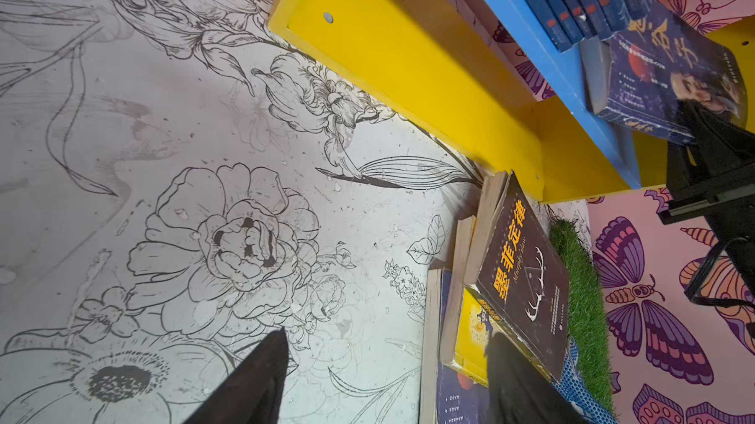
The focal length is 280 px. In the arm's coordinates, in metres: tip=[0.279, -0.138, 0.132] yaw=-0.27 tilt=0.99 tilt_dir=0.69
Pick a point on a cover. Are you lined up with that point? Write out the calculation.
Cover: at (520, 288)
Going straight down, the gripper lands at: (257, 315)
Gap right in the image ≈ 0.274 m
Gap up in the image ≈ 0.010 m
Image right, in the arm's axes = (cos(yaw), sin(yaw)) = (cos(-0.27), sin(-0.27)) = (0.964, -0.267)
Image up, in the arm's axes = (-sin(yaw), cos(yaw)) = (0.267, 0.964)
Move = gap right × image right + gap up × image up = 0.274 × (0.964, -0.267) + 0.010 × (0.267, 0.964) = (0.267, -0.064) m
Goal = tip + move = (0.279, -0.138) + (0.267, -0.064) = (0.546, -0.202) m
Distance to move = √(0.267² + (-0.064)²) = 0.275 m
Lined up (within 0.02 m)? 0.275 ≥ 0.02, so no
